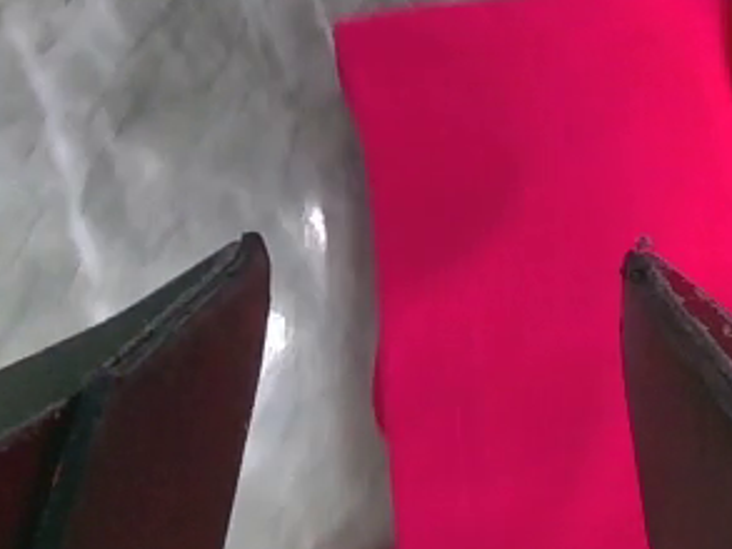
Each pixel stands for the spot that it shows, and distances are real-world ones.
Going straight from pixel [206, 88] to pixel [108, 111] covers 18 mm.
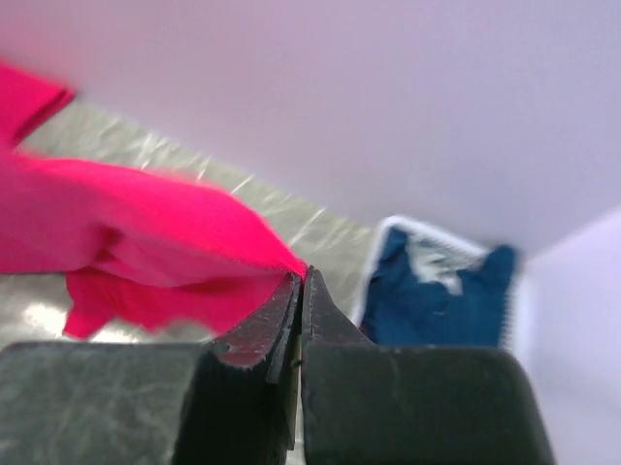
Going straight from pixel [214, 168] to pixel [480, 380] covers 737 mm.
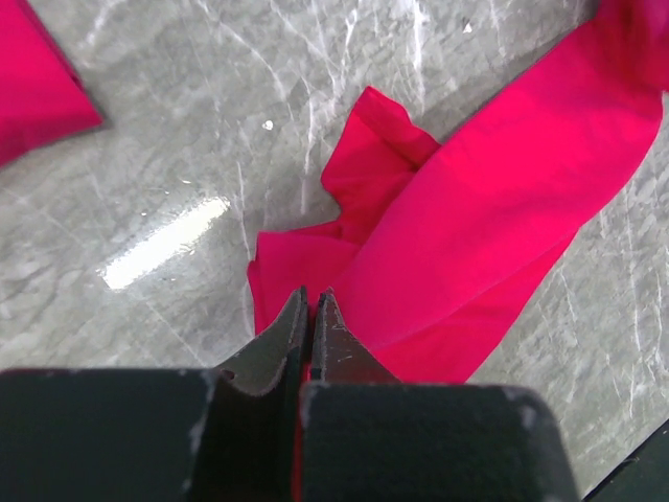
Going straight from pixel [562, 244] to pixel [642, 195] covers 115 mm.
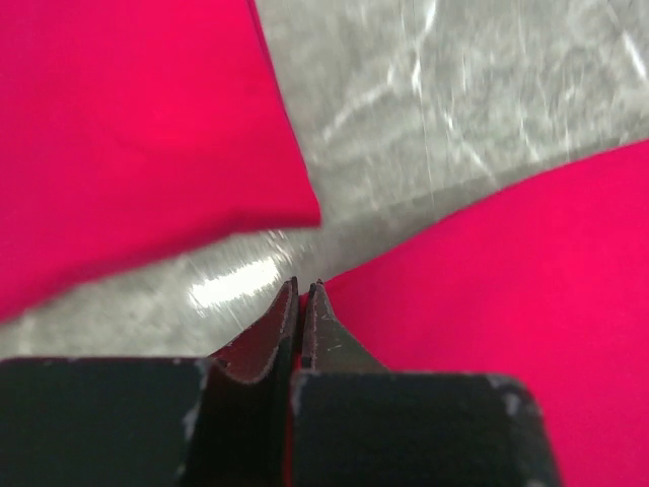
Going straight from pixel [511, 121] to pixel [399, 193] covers 85 mm.
